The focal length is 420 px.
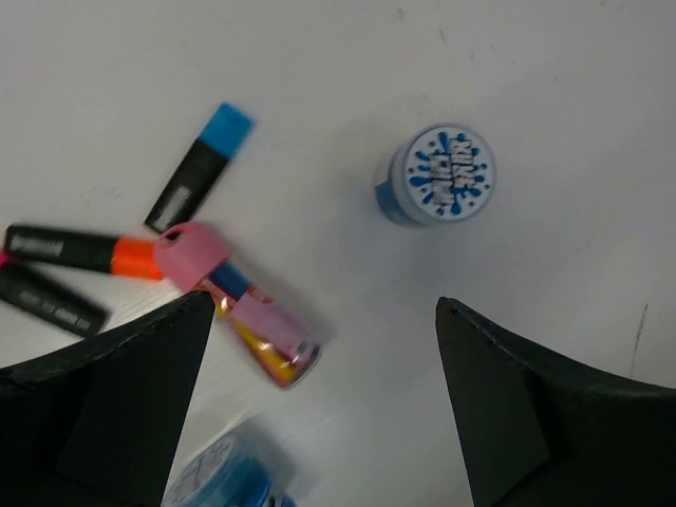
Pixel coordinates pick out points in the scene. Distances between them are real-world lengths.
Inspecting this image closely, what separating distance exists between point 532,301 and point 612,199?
0.112 metres

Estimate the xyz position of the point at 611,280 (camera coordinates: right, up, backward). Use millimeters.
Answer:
(233, -20, -351)

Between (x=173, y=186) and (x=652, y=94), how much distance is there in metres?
0.399

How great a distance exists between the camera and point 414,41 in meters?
0.323

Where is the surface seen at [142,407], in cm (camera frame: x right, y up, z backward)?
(-4.8, -3.6, -10.0)

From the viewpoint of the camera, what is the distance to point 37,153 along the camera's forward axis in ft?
0.945

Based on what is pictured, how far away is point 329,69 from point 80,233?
0.215m

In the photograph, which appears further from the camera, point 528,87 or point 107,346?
point 528,87

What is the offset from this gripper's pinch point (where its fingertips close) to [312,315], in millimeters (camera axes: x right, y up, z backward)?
(-14, -28, -168)

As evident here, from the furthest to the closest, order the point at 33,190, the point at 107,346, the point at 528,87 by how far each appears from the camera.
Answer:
the point at 528,87
the point at 33,190
the point at 107,346

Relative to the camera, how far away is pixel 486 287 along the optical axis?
0.336m

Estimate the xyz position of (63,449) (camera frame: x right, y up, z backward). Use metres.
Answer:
(-0.048, -0.034, -0.072)

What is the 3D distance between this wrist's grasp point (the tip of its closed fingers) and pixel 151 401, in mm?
64

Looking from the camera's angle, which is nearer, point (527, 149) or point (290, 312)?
point (290, 312)

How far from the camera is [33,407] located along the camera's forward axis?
65 millimetres

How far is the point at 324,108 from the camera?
1.032ft

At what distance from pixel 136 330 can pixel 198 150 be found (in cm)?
21.2

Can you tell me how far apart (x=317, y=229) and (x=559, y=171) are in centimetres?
20.7

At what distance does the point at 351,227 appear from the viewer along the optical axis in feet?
1.050

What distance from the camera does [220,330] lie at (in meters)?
0.309

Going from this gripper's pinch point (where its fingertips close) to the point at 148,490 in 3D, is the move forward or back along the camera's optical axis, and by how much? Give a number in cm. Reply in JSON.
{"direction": "back", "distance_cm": 4.5}

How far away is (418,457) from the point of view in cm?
33.3

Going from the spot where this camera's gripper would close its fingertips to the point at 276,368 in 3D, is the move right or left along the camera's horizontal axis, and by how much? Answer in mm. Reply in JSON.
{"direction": "left", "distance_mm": 35}

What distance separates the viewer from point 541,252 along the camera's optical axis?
0.342m

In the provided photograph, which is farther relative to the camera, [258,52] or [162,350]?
[258,52]

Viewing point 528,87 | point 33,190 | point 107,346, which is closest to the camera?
point 107,346

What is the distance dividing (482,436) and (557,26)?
0.364 metres
